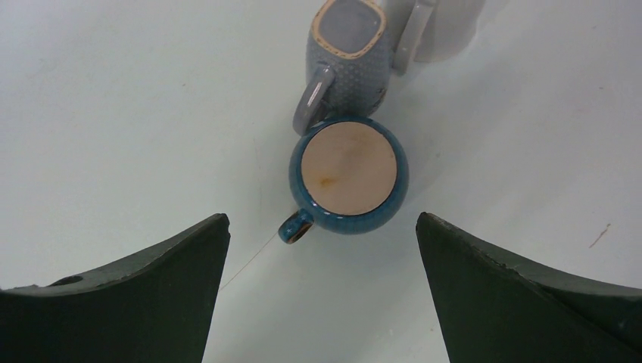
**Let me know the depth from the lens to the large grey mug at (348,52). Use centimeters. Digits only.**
19.8

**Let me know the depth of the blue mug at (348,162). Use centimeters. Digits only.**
21.1

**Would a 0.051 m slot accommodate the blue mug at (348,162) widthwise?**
nope

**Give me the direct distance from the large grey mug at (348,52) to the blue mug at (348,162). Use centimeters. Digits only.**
6.7

